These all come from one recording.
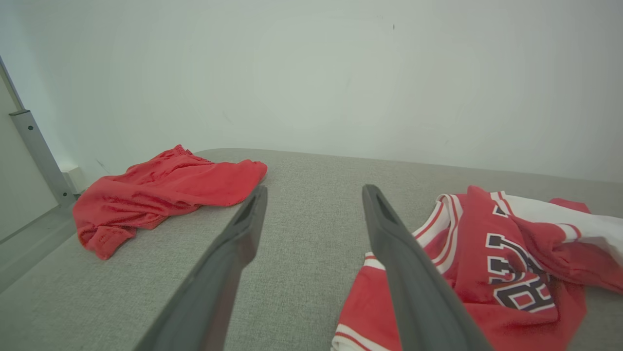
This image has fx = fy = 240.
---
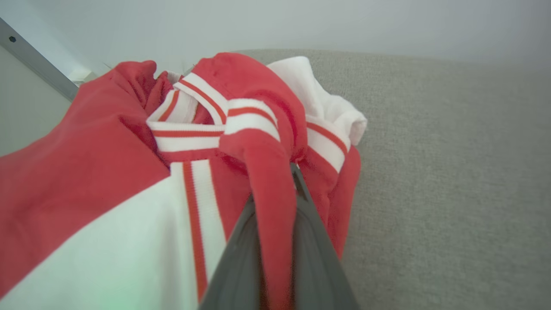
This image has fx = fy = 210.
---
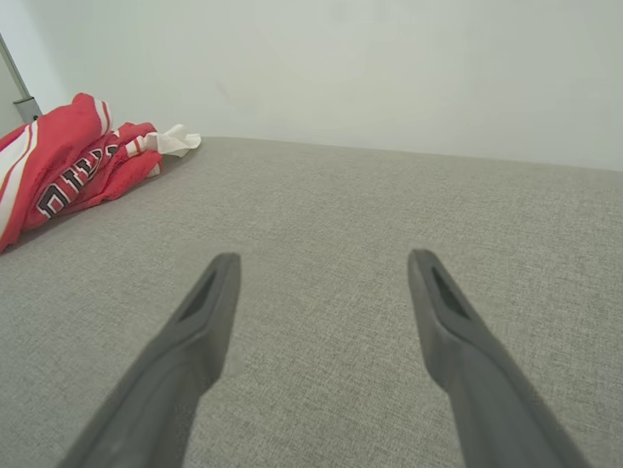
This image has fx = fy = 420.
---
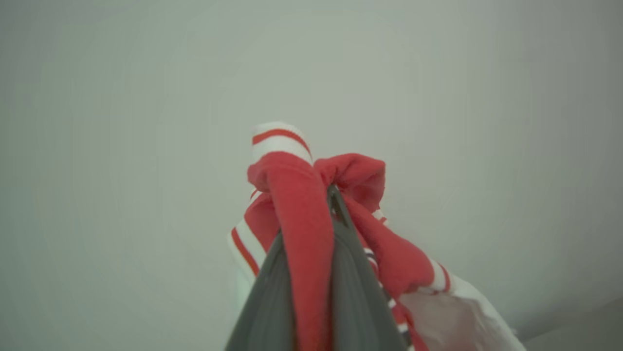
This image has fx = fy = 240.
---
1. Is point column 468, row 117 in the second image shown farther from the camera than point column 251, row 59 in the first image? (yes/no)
no
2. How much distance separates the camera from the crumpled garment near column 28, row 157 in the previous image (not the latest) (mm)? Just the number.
389
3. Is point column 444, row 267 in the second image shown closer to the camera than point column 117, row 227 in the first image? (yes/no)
yes
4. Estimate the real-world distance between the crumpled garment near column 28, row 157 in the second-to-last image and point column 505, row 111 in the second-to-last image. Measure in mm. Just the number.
515
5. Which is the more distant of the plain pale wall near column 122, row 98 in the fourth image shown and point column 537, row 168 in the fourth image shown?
point column 537, row 168 in the fourth image shown
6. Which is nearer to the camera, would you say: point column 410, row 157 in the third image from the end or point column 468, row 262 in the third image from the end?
point column 468, row 262 in the third image from the end
